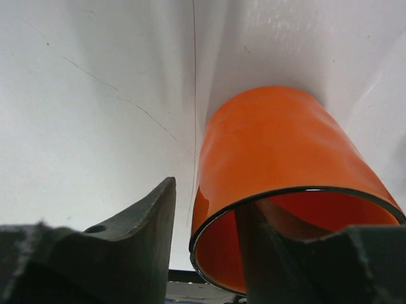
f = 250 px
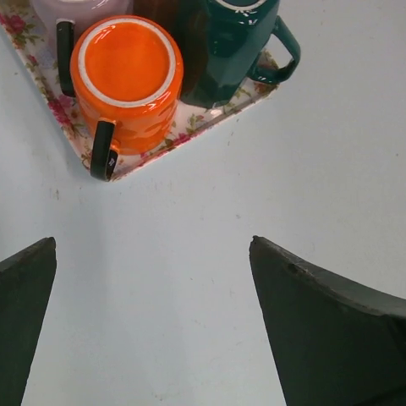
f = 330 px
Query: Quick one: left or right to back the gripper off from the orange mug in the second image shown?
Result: right
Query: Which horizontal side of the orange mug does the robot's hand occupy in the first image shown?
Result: left
